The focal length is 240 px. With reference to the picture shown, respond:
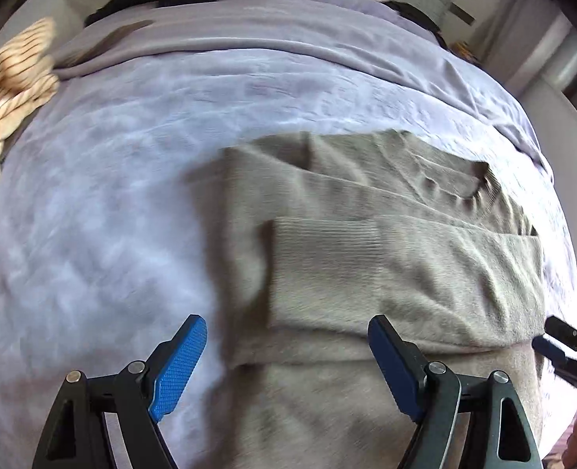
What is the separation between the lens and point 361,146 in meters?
0.22

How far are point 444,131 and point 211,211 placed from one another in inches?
12.93

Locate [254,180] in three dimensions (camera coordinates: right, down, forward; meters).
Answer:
(-0.028, -0.044, 0.193)

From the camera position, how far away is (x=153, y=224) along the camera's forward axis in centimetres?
18.2

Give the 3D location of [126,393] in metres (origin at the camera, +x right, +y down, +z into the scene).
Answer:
(-0.051, 0.049, 0.051)

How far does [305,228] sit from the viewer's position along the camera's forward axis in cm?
18.5

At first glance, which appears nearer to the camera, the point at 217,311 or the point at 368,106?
the point at 217,311

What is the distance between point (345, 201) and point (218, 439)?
207 mm

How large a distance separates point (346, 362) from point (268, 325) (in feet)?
0.20

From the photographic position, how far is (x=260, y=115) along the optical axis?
0.23m

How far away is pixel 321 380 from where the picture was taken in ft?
0.46

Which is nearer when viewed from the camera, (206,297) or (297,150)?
(206,297)

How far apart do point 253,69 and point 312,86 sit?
99mm

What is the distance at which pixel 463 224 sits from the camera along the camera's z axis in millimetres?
217

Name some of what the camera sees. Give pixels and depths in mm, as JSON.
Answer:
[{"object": "grey-beige knit sweater", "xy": [383, 259], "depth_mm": 184}, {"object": "lilac bedsheet", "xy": [108, 220], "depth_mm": 175}]

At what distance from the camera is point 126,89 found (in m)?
0.24

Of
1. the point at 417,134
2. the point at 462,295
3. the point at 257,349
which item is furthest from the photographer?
the point at 417,134

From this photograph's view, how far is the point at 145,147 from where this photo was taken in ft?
0.69
